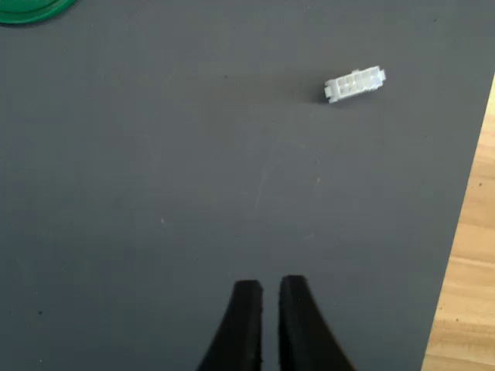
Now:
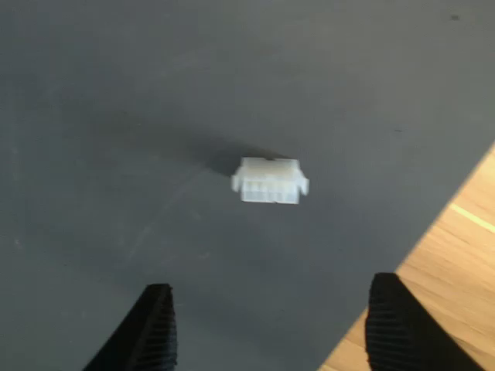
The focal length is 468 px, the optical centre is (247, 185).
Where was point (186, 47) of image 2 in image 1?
[259, 9]
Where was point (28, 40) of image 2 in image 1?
[143, 43]
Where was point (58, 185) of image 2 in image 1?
[186, 155]
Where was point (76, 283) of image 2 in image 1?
[218, 243]
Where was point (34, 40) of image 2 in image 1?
[148, 42]
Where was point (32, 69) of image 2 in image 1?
[150, 64]
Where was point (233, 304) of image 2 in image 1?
[355, 219]
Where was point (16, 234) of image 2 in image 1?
[160, 212]
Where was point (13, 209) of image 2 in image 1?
[154, 189]
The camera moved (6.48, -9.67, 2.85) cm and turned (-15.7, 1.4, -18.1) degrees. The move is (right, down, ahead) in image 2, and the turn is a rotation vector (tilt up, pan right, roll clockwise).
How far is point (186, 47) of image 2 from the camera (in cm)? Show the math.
Match in image 1: (259, 9)
Lens distortion: small
With the camera's turn undone = (259, 9) rotated by (15.7, -1.4, 18.1) degrees = (333, -142)
Shift in y = -142 - 47 = -189 px
Pixels from centre = -142 - 185 = -327 px
Depth = (focal length · move down - pixels from centre · move ahead) / shift = (468 · (-9.67) - (-327) · 2.85) / (-189) = (-4525.56 - (-931.95)) / (-189) = -3593.61 / (-189) = 19.0 cm
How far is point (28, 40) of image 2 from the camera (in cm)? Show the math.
Match in image 1: (143, 43)
Lens distortion: small
With the camera's turn undone = (143, 43) rotated by (15.7, -1.4, 18.1) degrees = (194, -146)
Shift in y = -146 - 40 = -186 px
Pixels from centre = -146 - 185 = -331 px
Depth = (focal length · move down - pixels from centre · move ahead) / shift = (468 · (-9.67) - (-331) · 2.85) / (-186) = (-4525.56 - (-943.35)) / (-186) = -3582.21 / (-186) = 19.3 cm
